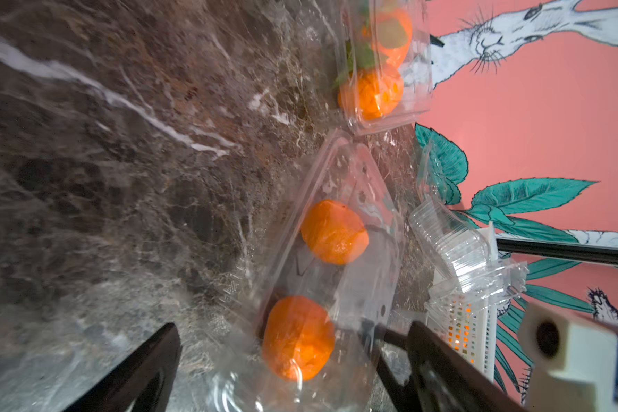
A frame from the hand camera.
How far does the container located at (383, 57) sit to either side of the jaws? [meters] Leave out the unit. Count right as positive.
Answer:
+0.089
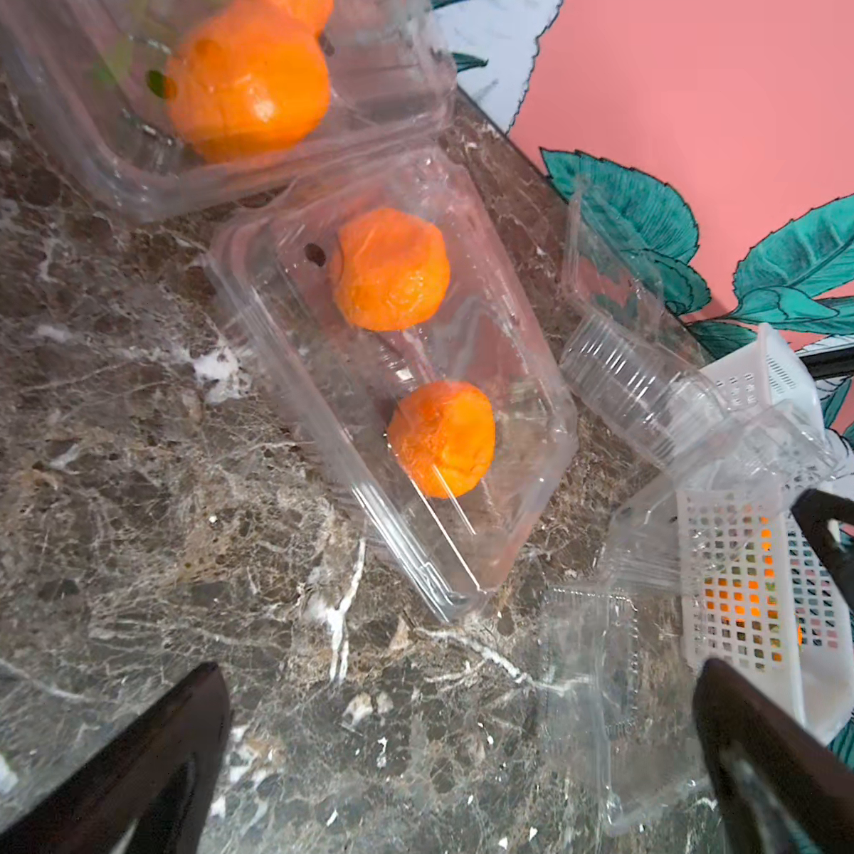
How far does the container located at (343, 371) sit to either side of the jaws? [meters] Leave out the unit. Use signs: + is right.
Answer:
-0.058
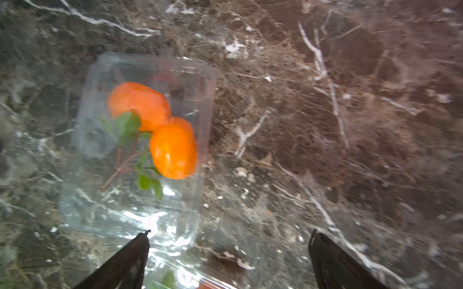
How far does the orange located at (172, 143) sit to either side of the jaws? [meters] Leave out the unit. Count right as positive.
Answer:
-0.056
